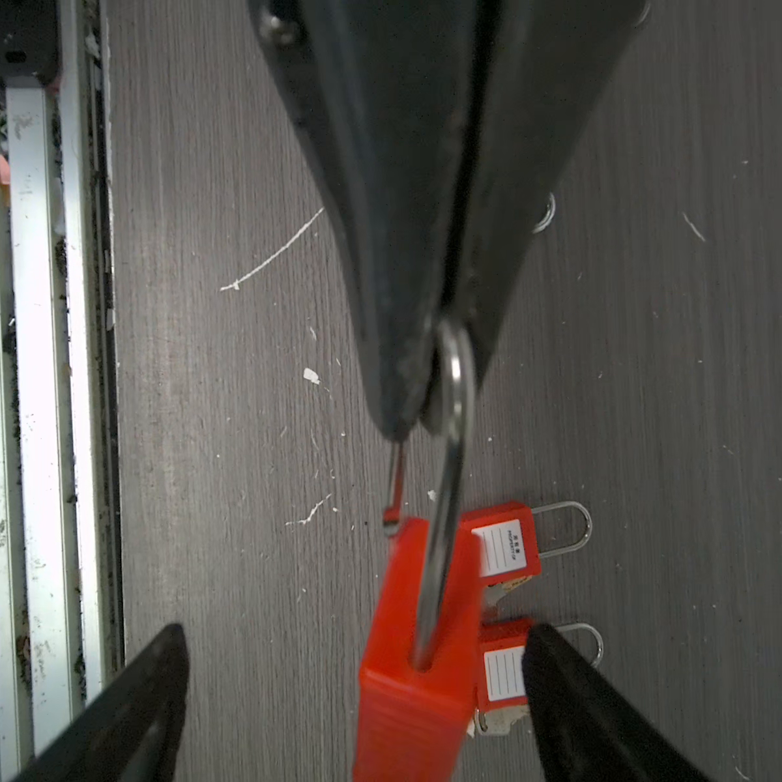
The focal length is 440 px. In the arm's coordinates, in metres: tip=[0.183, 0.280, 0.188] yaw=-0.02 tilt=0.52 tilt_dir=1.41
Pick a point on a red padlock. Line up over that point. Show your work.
Red padlock: at (412, 704)
Spot straight below the gripper: (357, 645)
Offset right in the image ~ 0.006 m
Offset up in the image ~ 0.003 m
Image right, in the arm's axes = (cos(yaw), sin(yaw)) = (cos(-0.02), sin(-0.02)) = (1.000, -0.020)
Image up, in the arm's axes = (-sin(yaw), cos(yaw)) = (0.020, 1.000)
Move = offset right * image right + offset up * image up = 0.006 * (1.000, -0.020) + 0.003 * (0.020, 1.000) = (0.006, 0.003) m
New position = tip + move = (0.183, 0.280) + (0.006, 0.003) = (0.189, 0.283) m
Distance to move = sqrt(0.006**2 + 0.003**2) = 0.007 m
Lined up already (within 0.02 m)? 0.007 < 0.02, so yes
